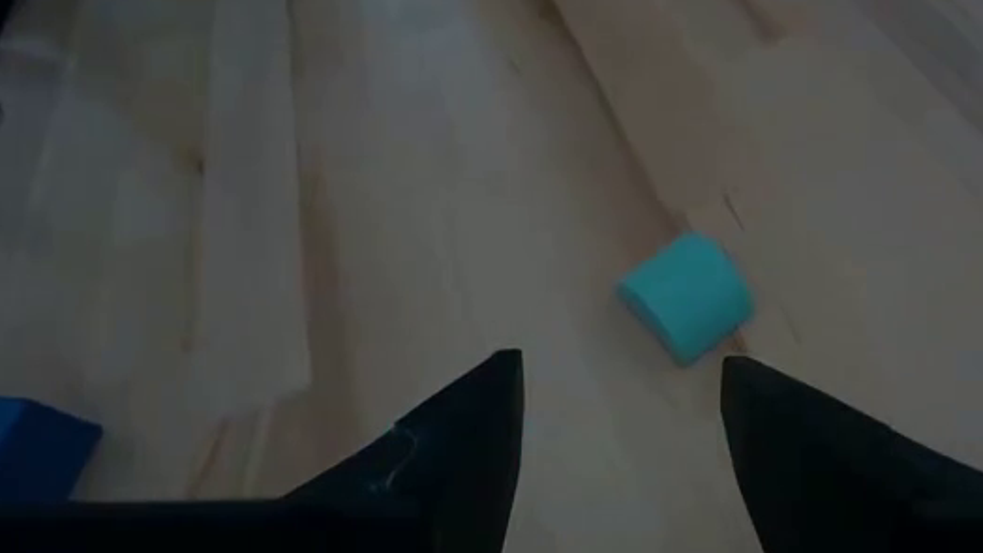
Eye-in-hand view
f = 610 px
Prompt: Please report the up or down distance, in the wrist camera image, between the gripper's pointing line and the blue block @ (30,445). (Unit: cm) Round it.
Response: down: 7 cm

Prompt: The light-blue block @ (685,293) on the left side of the tool? Yes or no?
Response: no

Prompt: Suppose you drive the end effector forward by 11 cm. Would you still come up short of the light-blue block @ (685,293)? Yes or no?
Response: no

Prompt: Depth reading at the blue block @ (30,445)? (Unit: cm) Round it.
Response: roughly 20 cm

Prompt: How far do I shift left or right to line up with the blue block @ (30,445)? (Unit: cm) Round it.
Response: left: 19 cm

